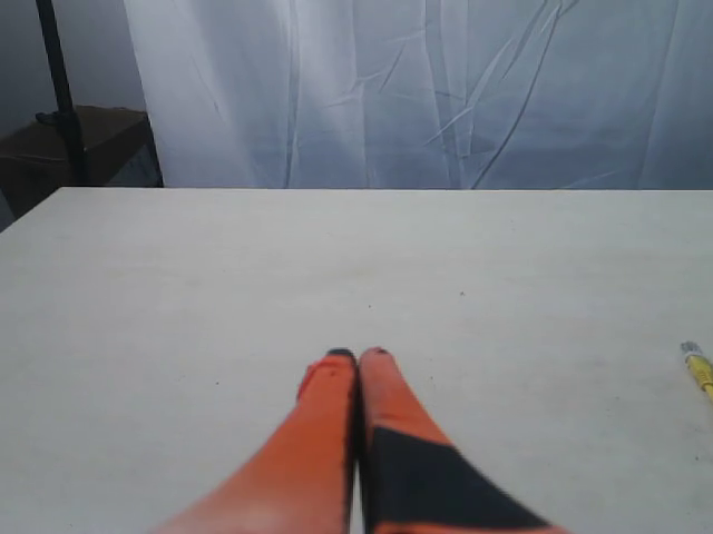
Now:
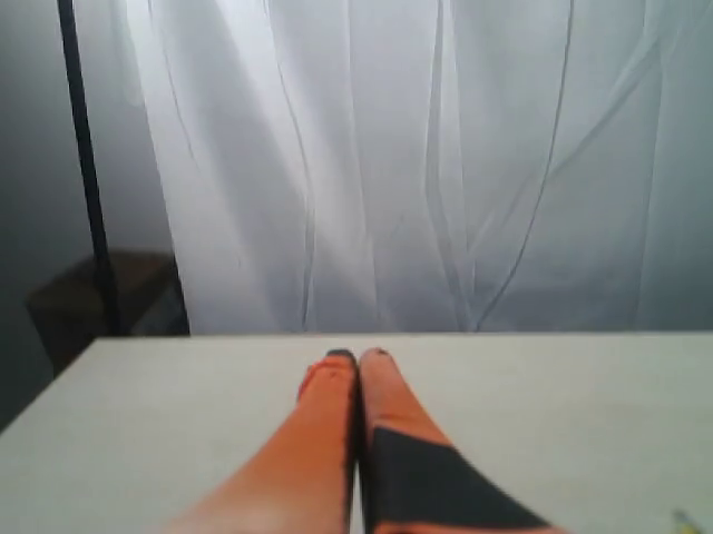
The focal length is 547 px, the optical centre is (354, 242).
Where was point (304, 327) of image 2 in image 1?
[288, 187]
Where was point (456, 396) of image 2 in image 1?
[449, 238]
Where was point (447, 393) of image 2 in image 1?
[440, 235]
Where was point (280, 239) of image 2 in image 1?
[261, 85]
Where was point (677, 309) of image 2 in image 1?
[683, 171]
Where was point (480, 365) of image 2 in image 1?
[476, 212]
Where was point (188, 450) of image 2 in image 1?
[161, 280]
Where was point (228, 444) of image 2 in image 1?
[205, 275]
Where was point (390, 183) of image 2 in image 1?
[385, 19]
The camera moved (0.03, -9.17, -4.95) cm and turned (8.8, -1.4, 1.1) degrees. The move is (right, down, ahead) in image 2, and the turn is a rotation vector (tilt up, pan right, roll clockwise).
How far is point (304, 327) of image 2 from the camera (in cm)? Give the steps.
Match in image 1: (288, 187)
Lens distortion: small
With the camera's turn undone = (288, 187) rotated by (-8.8, 1.4, -1.1) degrees = (302, 272)
Shift in y = 272 − 327 = -55 px
Pixels from centre = 272 − 242 = 30 px
Depth = (focal length × move down − pixels from centre × move ahead) / shift = (547 × (-9.17) − 30 × (-4.95)) / (-55) = (-5015.99 − (-148.5)) / (-55) = -4867.49 / (-55) = 88.5 cm
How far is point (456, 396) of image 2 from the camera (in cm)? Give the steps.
Match in image 1: (449, 238)
Lens distortion: small
With the camera's turn undone = (449, 238) rotated by (-8.8, 1.4, -1.1) degrees = (465, 321)
Shift in y = 321 − 396 = -75 px
Pixels from centre = 321 − 242 = 79 px
Depth = (focal length × move down − pixels from centre × move ahead) / shift = (547 × (-9.17) − 79 × (-4.95)) / (-75) = (-5015.99 − (-391.05)) / (-75) = -4624.94 / (-75) = 61.7 cm
